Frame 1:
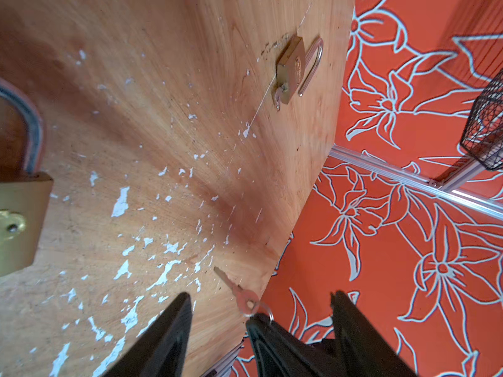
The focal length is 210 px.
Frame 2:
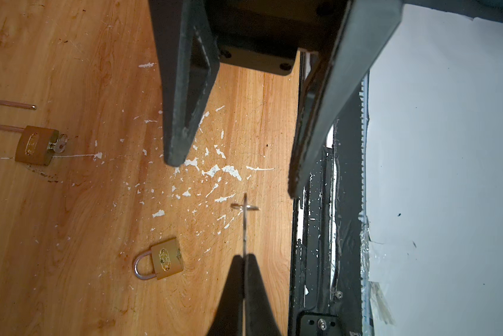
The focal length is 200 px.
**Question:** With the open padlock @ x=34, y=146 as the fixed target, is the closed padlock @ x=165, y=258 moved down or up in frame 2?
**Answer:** up

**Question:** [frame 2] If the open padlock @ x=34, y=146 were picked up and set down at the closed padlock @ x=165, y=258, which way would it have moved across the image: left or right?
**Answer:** right

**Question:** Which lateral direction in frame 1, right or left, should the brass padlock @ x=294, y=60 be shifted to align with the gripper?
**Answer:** left

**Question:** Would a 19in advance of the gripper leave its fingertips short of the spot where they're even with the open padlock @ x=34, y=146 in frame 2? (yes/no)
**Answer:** no

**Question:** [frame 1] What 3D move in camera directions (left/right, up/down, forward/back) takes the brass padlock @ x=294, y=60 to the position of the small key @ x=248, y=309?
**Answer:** 1.9in to the left, 8.6in down, 3.4in back

